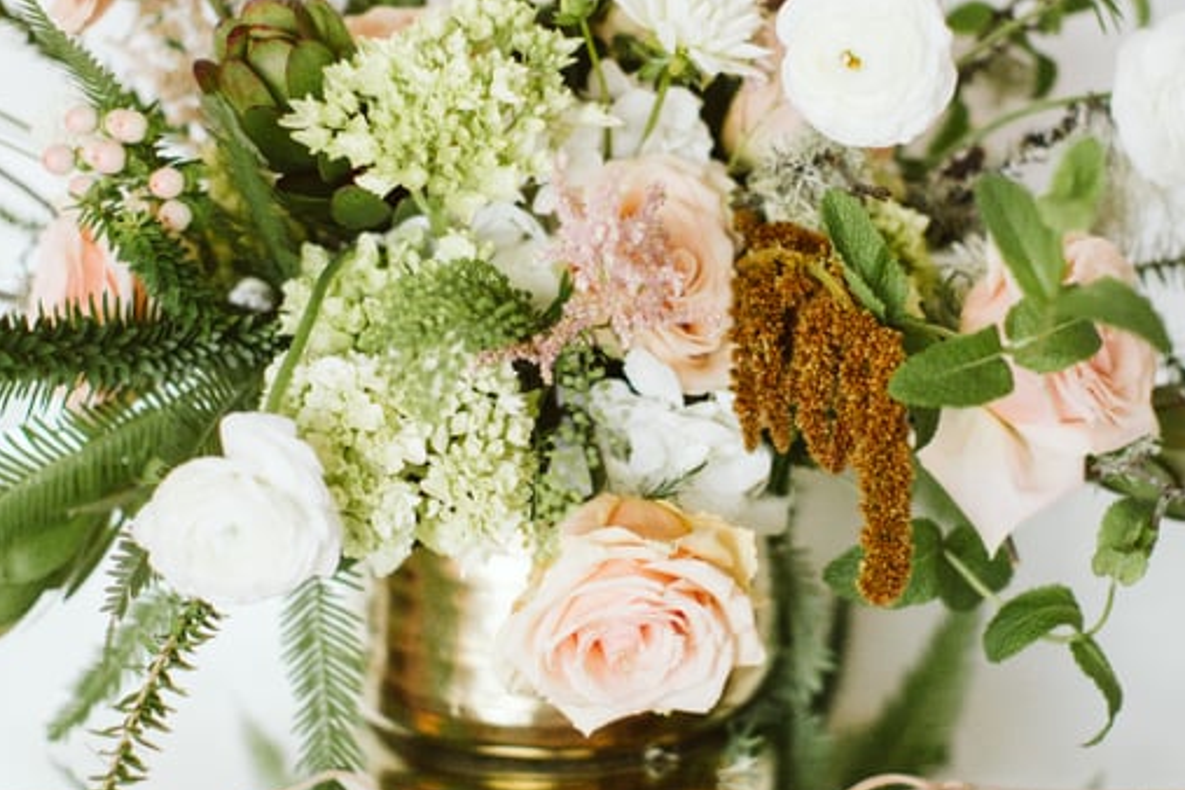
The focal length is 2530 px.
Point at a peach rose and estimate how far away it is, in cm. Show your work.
Pixel: (1043, 410)
Endpoints: (973, 524), (1127, 262)
Apparent size = √((1127 − 973)² + (524 − 262)²) = 304 px
Physical size ≈ 7.8 cm
Distance = focal length × physical size / apparent size = 2530 × 7.8 / 304 = 64.9 cm
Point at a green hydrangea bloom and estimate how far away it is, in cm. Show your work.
Pixel: (417, 396)
Endpoints: (391, 237), (442, 550)
Apparent size = √((442 − 391)² + (550 − 237)²) = 317 px
Physical size ≈ 8.0 cm
Distance = focal length × physical size / apparent size = 2530 × 8.0 / 317 = 63.8 cm
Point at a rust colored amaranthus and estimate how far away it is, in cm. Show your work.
Pixel: (826, 382)
Endpoints: (753, 220), (903, 590)
Apparent size = √((903 − 753)² + (590 − 220)²) = 399 px
Physical size ≈ 9.9 cm
Distance = focal length × physical size / apparent size = 2530 × 9.9 / 399 = 62.8 cm
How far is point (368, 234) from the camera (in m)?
0.65
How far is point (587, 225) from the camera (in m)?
0.62
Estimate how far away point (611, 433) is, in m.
0.67
